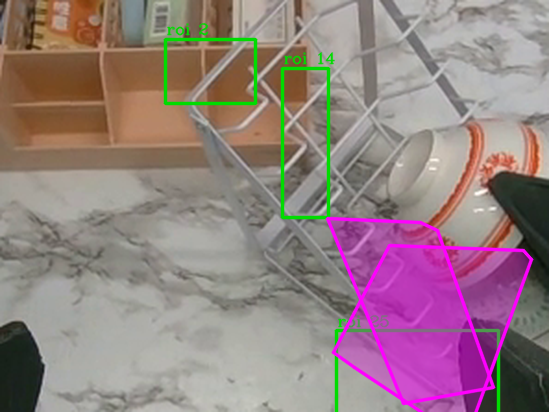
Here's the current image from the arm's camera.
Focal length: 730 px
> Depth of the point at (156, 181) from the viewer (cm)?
62.9 cm
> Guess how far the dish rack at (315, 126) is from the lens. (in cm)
64.6 cm
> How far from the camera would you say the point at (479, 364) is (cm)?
13.4 cm
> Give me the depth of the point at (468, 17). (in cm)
68.2 cm
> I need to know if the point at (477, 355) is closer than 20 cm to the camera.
Yes
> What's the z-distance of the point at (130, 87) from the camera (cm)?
62.3 cm
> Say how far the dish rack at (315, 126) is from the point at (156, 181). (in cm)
14.7 cm
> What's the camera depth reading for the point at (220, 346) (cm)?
57.4 cm
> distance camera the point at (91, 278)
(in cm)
59.9 cm
